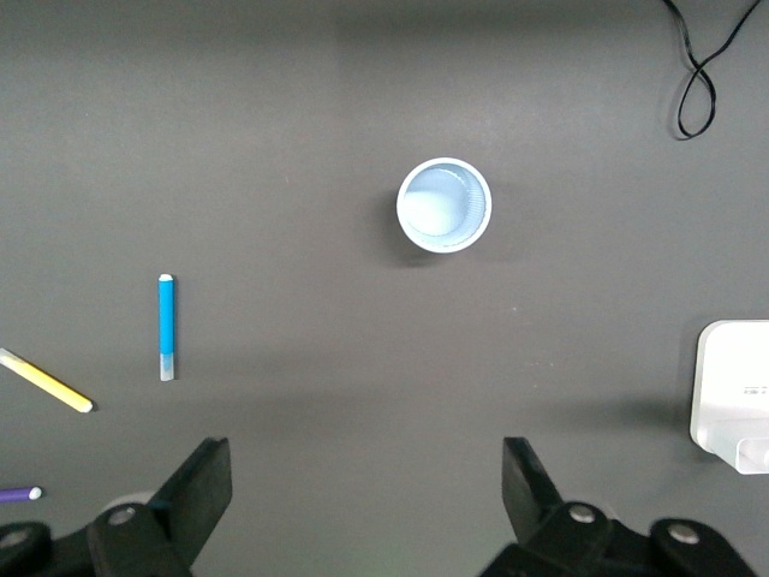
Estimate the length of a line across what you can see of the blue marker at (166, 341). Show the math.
True size ≈ 13.5 cm
Endpoints: (166, 274), (166, 380)
Size in the image = 380 − 274 = 106 px
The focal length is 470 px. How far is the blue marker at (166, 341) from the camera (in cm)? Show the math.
Distance = focal length × true size / size in the image = 470 × 13.5 / 106 = 59.9 cm
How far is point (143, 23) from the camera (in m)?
0.51
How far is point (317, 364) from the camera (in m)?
0.58
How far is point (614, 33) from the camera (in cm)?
50.3
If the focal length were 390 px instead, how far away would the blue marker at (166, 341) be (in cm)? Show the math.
Distance = focal length × true size / size in the image = 390 × 13.5 / 106 = 49.7 cm
